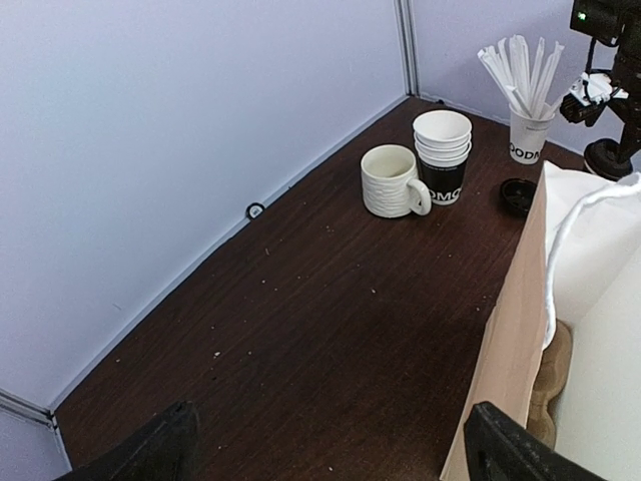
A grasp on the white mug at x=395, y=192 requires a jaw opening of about 0.089 m.
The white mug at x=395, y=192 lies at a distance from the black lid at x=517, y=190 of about 0.229 m.
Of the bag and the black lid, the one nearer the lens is the bag.
